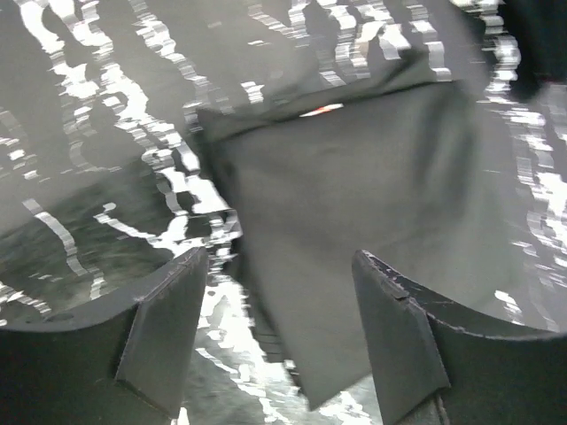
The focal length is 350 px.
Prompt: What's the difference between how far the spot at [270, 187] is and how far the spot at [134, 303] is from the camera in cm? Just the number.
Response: 16.9

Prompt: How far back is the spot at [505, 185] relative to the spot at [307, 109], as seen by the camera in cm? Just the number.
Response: 7.2

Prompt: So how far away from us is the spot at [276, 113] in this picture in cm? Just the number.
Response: 25.7

